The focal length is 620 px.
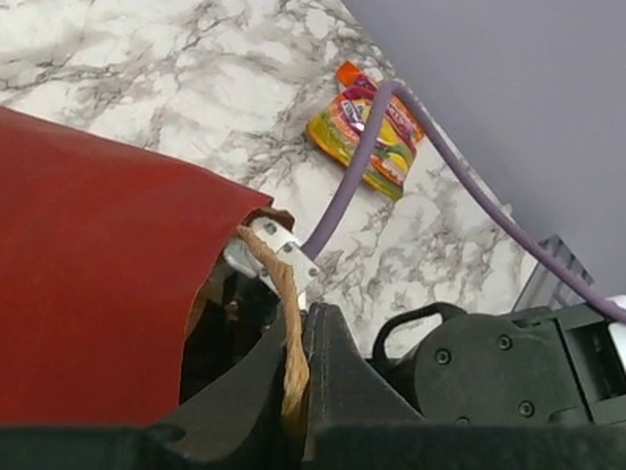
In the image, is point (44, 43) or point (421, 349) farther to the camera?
point (44, 43)

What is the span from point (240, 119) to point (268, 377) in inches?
22.24

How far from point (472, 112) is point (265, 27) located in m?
0.312

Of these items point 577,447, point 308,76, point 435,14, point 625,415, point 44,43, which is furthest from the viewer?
point 435,14

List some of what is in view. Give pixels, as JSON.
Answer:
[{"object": "red bag wall", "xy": [2, 264]}]

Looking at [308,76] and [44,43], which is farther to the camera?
[308,76]

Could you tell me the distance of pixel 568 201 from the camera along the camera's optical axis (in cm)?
83.6

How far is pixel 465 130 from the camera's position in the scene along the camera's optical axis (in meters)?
0.867

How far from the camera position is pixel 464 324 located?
0.248 meters

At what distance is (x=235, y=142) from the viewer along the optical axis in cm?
62.3

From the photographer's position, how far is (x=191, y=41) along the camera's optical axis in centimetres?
64.5

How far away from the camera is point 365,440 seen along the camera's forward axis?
3.3 cm

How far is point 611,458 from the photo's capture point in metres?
0.031

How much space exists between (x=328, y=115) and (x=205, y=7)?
181 millimetres

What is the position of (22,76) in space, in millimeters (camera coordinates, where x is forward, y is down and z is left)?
(522, -132, 241)

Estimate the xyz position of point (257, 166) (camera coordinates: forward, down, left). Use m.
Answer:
(0.627, -0.069, 0.055)

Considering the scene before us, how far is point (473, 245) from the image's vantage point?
2.548ft

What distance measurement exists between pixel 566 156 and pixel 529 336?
62.3cm
